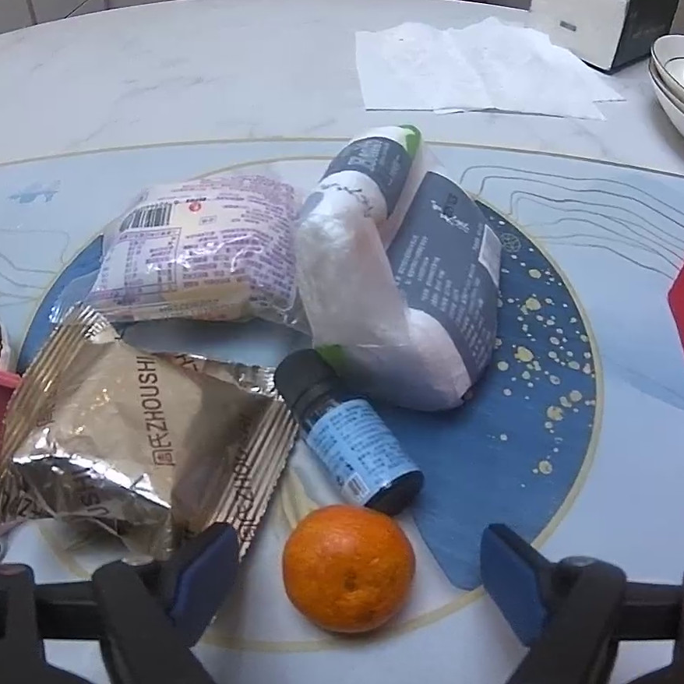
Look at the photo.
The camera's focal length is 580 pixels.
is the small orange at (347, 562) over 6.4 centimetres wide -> no
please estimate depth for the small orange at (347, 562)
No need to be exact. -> roughly 15 centimetres
